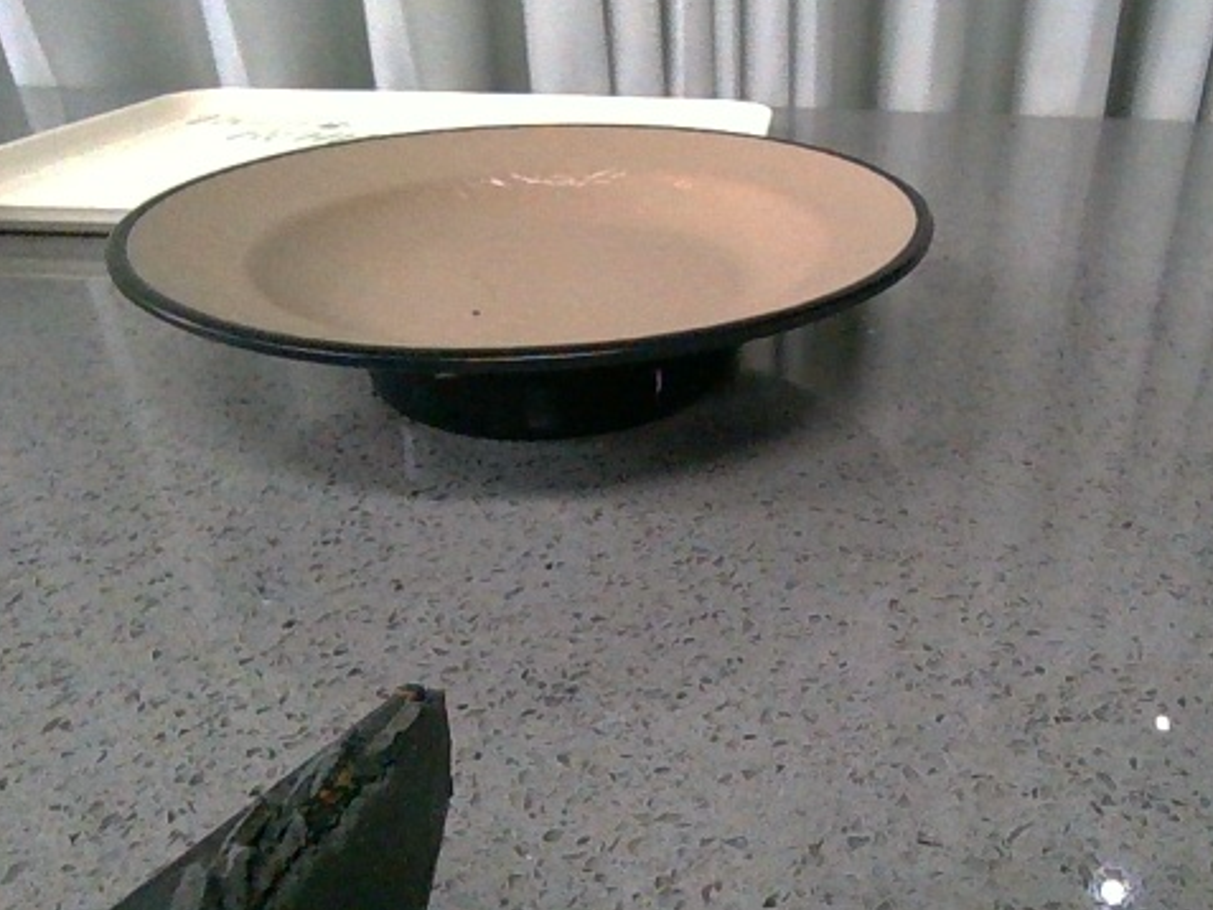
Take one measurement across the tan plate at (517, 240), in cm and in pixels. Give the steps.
Physical span: about 17.8 cm
Edge pixels: (115, 282), (893, 282)
Span in pixels = 893 - 115 = 778 px
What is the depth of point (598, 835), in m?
0.157
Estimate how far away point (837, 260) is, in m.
0.281
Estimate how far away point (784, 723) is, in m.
0.180
